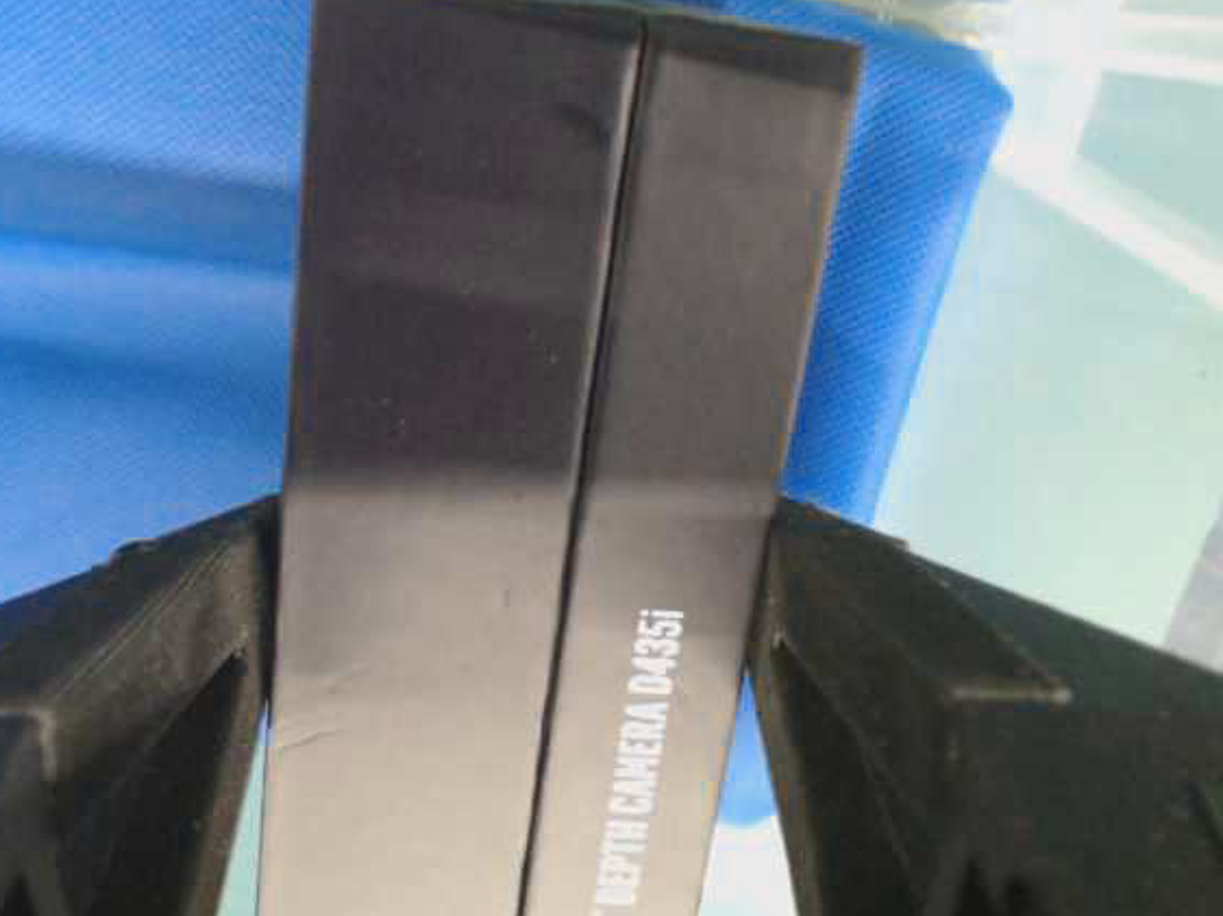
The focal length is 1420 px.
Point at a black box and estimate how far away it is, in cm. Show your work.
Pixel: (466, 553)
Edge pixels: (287, 463), (773, 499)
Size in the image = √((773 − 287)² + (499 − 463)²) = 487 px
Real size ≈ 4.7 cm
Distance from the camera = focal length × real size ÷ size in the image = 1420 × 4.7 ÷ 487 = 13.7 cm
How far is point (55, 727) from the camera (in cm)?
9.7
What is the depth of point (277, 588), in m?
0.14
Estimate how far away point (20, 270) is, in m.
0.23
